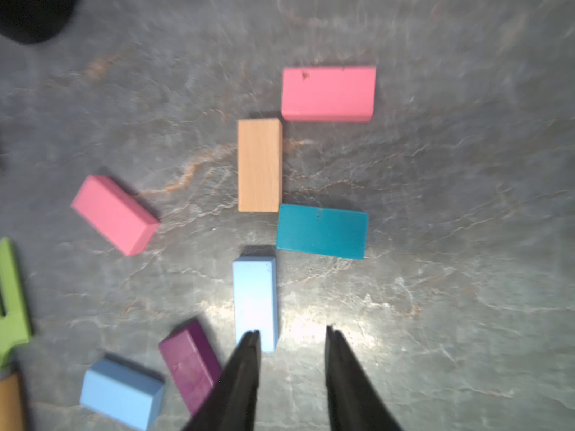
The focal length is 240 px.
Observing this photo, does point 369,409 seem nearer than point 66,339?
Yes

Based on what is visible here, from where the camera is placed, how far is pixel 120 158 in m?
0.20

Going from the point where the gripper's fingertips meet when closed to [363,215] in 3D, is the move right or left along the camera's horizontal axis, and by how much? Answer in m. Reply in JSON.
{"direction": "right", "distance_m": 0.049}

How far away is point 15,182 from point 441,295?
13.98 inches

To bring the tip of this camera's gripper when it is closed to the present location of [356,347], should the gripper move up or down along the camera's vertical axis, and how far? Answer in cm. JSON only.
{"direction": "down", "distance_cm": 4.0}

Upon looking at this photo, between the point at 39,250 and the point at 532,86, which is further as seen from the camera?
the point at 39,250

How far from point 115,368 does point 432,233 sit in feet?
0.88

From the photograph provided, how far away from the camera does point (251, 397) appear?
0.08 meters

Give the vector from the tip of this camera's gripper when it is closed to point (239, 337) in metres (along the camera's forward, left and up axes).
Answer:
(0.079, 0.036, -0.032)

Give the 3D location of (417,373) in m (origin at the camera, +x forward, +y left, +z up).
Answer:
(0.172, -0.092, -0.104)

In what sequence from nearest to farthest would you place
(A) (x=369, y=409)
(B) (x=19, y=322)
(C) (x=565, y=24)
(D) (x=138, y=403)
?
(A) (x=369, y=409) < (C) (x=565, y=24) < (D) (x=138, y=403) < (B) (x=19, y=322)

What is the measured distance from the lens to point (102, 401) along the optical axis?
0.636ft

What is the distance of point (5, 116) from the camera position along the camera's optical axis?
21.0 cm

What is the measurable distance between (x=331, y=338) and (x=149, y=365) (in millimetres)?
186

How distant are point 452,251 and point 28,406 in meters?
0.38

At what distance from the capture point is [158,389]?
197 millimetres

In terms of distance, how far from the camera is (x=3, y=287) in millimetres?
213

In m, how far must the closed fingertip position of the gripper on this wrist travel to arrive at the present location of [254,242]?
0.10

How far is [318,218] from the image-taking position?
162mm

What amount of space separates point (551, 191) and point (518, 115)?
0.05 m

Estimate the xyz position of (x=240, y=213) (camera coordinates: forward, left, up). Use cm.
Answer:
(18.5, 3.5, 0.2)

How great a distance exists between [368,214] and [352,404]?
12.5 centimetres

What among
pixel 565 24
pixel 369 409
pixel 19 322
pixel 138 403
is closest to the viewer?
pixel 369 409

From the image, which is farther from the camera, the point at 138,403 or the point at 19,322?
the point at 19,322

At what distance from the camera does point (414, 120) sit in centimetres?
16.4

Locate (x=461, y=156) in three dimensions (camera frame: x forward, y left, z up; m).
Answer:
(0.161, -0.117, 0.037)

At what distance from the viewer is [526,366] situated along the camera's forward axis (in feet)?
0.53
